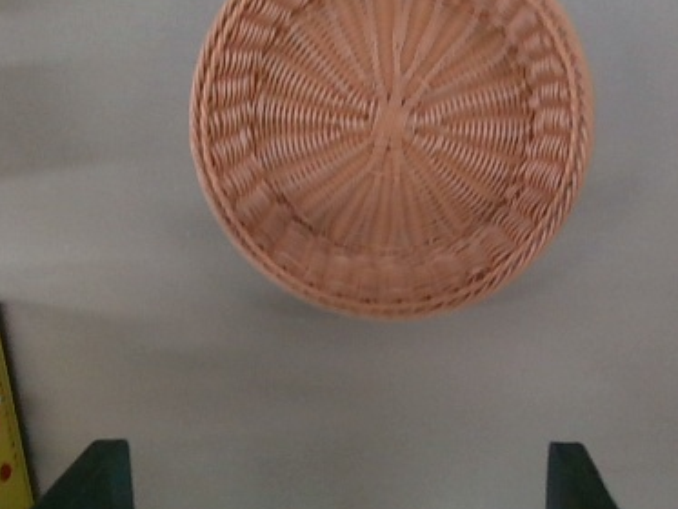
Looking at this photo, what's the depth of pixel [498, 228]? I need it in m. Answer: 0.552
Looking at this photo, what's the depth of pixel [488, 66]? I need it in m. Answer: 0.531
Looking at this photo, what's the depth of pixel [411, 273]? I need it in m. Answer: 0.570
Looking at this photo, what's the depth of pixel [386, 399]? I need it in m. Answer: 0.633
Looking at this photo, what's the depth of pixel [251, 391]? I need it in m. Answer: 0.641
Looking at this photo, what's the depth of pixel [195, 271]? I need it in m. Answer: 0.613
